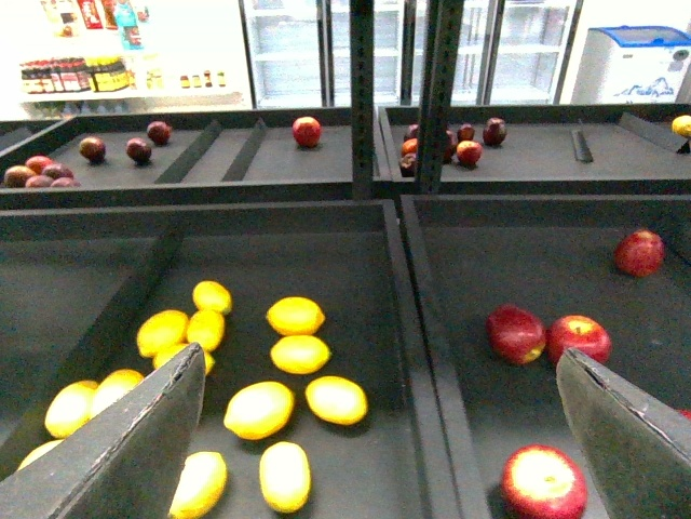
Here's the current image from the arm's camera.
Operator: What's the camera's distance to the lemon @ (260, 408) in cm? Format: JSON
Robot: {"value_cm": 52.5}
Operator: What's the actual width across the lemon @ (260, 408) in cm? Format: JSON
Robot: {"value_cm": 7.5}
